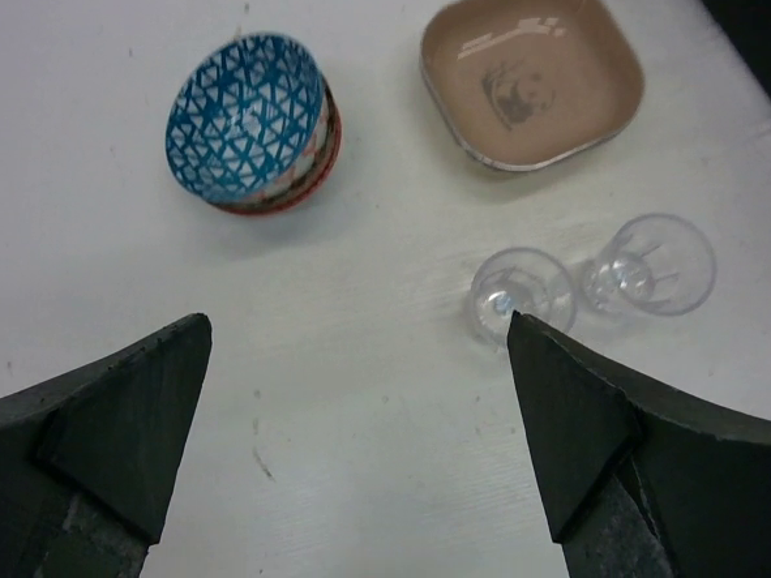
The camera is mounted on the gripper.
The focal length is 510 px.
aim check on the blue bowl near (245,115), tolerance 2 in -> No
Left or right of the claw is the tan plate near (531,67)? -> Right
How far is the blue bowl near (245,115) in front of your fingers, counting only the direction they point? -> Roughly 25.3 cm
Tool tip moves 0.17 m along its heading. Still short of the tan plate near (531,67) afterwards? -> Yes
